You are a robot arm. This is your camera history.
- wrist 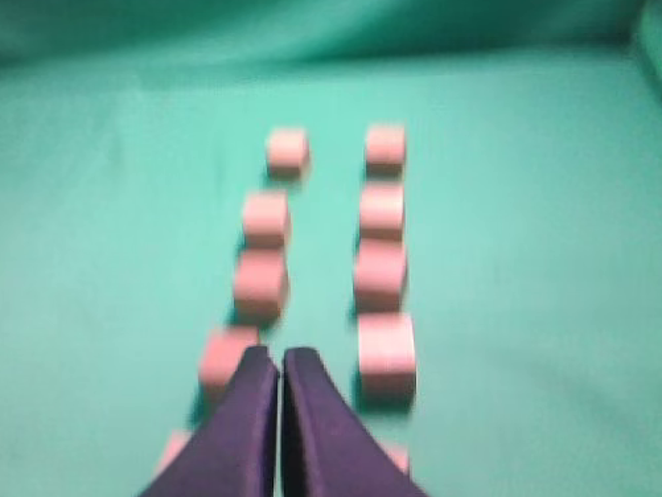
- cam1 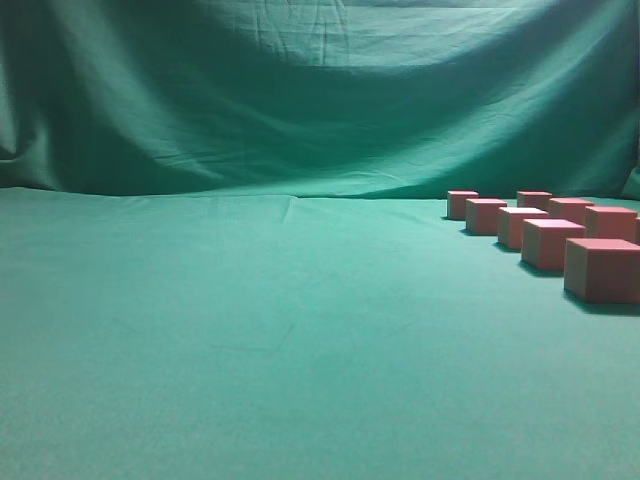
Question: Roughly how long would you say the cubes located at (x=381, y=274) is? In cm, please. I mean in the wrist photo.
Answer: 4.3 cm

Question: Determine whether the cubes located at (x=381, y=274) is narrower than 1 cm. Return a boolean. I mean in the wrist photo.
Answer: false

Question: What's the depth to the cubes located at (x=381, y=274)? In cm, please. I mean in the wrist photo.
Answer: 39.5 cm

